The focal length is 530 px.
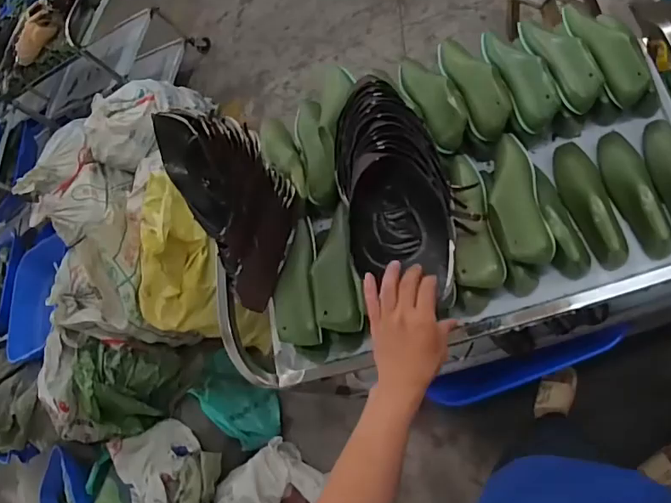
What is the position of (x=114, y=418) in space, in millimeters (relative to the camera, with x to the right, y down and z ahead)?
(-922, 621, 1871)

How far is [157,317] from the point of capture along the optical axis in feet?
5.503

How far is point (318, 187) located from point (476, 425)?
946 millimetres

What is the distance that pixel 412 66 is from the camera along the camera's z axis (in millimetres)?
995

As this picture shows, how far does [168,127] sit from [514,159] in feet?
2.087

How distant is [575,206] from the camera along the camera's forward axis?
0.807 m

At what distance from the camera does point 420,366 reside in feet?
2.030

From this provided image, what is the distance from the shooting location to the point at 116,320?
1.751m

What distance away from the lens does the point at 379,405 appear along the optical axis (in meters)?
0.604

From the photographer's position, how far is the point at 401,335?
24.86 inches

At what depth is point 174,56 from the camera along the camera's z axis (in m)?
2.768

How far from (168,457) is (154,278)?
69.4cm

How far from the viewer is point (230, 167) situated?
0.923 meters

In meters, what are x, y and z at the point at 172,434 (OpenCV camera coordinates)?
(-0.695, 0.691, 1.928)

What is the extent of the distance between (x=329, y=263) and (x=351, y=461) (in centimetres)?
41.5

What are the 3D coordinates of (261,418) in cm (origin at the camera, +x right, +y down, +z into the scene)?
(-29.4, 58.2, 181.2)
